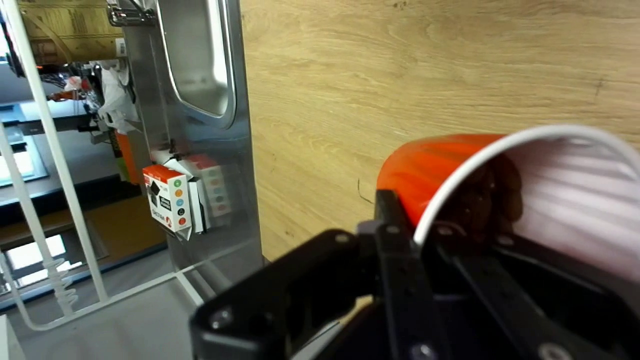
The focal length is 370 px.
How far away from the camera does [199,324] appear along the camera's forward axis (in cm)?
8.2

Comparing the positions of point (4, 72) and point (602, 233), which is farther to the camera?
point (4, 72)

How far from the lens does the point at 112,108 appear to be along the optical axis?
2.007m

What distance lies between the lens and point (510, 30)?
30.2cm

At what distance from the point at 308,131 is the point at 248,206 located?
35.1cm

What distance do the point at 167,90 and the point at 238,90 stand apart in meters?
0.483

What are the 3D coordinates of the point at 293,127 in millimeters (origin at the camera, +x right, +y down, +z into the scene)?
(-48, -84, 585)

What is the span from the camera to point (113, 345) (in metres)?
1.452

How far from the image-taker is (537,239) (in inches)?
6.23

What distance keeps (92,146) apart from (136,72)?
2390 mm

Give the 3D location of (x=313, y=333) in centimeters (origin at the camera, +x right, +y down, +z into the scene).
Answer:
(-0.3, 4.7, 11.2)

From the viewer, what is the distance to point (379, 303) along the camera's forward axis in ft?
0.305

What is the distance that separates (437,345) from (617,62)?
0.935ft

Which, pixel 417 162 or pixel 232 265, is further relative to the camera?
pixel 232 265

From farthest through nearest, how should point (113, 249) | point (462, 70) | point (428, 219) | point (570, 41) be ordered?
point (113, 249)
point (462, 70)
point (570, 41)
point (428, 219)

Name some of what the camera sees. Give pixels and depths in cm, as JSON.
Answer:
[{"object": "orange cup", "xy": [425, 167], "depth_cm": 15.1}]

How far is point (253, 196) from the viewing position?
2.646 feet

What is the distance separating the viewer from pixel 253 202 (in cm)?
81.1
